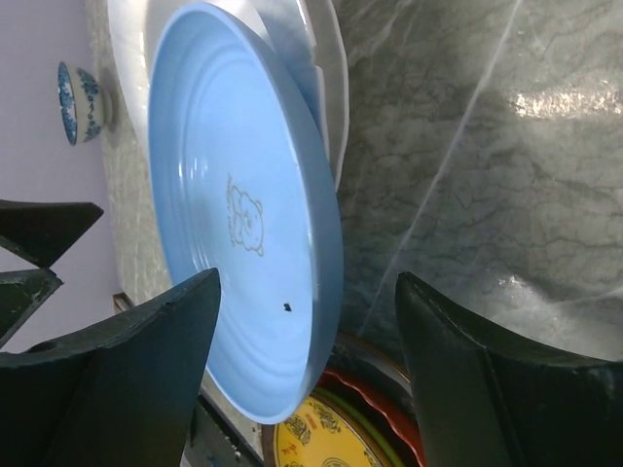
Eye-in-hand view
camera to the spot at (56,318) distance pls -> Roughly 28.1 inches.
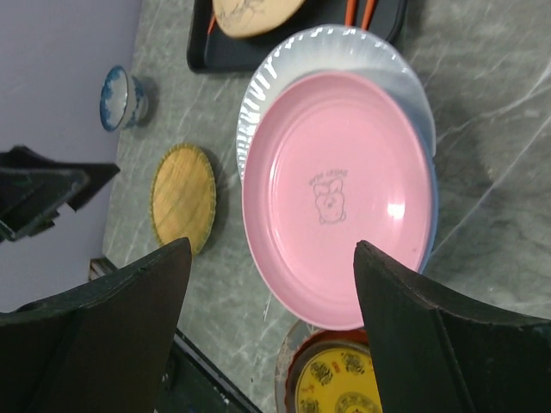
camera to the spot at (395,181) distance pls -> Roughly 9.0 inches.
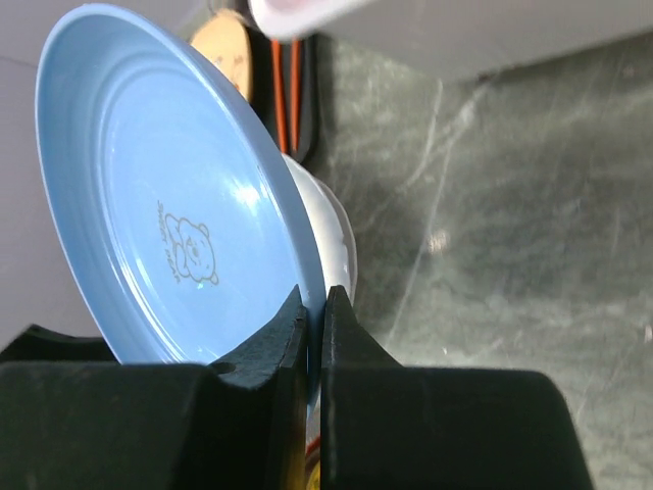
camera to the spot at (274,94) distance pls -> Roughly 18.3 inches.
